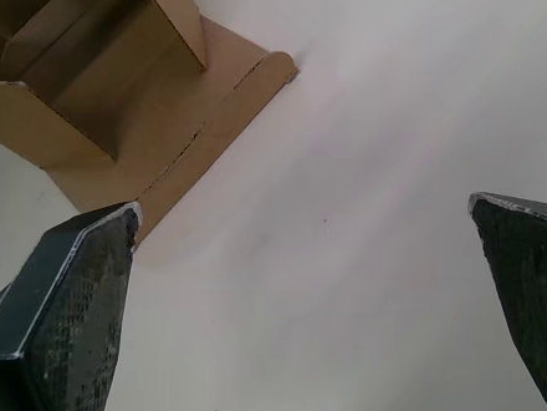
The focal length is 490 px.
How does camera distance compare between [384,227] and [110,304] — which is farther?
[384,227]

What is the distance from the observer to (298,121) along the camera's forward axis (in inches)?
7.07

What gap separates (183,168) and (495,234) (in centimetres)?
11.7

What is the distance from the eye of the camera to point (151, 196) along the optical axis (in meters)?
0.178

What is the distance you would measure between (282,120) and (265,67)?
0.068ft

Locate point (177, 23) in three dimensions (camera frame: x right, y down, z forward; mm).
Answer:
(-36, -68, 180)

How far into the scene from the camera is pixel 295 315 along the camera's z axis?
0.148m

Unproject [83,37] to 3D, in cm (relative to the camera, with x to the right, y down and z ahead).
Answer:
(-9.1, -8.0, 22.9)

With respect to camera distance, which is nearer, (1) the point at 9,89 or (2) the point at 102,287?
(2) the point at 102,287

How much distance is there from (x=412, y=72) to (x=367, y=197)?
51 mm

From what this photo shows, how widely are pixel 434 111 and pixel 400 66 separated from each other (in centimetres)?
2.3

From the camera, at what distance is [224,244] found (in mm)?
168

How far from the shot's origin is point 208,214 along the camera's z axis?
17.6cm

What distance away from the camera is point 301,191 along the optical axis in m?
0.167

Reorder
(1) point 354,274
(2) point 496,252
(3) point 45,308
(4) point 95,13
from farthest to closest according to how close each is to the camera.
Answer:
1. (4) point 95,13
2. (1) point 354,274
3. (2) point 496,252
4. (3) point 45,308

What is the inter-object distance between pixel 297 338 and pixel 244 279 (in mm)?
27

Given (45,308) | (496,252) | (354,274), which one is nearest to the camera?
(45,308)

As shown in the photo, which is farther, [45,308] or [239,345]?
[239,345]

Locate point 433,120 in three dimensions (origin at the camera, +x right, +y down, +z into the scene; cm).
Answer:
(5.4, -2.9, 16.2)

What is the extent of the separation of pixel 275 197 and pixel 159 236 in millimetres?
46

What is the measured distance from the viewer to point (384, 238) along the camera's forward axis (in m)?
0.149

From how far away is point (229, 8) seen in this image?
21.4 centimetres

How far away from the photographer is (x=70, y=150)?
18.5cm
